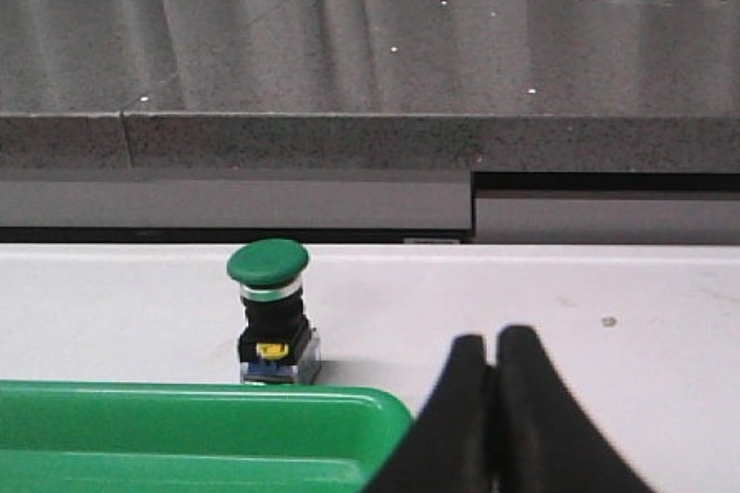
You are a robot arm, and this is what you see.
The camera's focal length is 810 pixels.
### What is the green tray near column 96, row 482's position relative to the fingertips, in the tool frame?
17.6 cm to the left / 18.5 cm down / 19.2 cm forward

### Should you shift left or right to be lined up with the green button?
left

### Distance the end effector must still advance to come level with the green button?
25.1 cm

